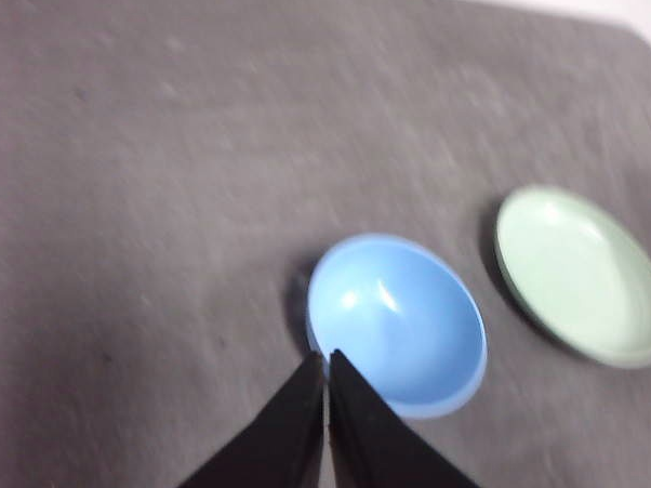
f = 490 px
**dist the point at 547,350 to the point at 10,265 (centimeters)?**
43.8 cm.

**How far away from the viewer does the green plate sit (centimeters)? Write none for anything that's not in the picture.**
51.5 cm.

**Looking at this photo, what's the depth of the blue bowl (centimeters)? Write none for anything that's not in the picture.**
39.7 cm.

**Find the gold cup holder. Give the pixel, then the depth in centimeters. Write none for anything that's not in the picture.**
none

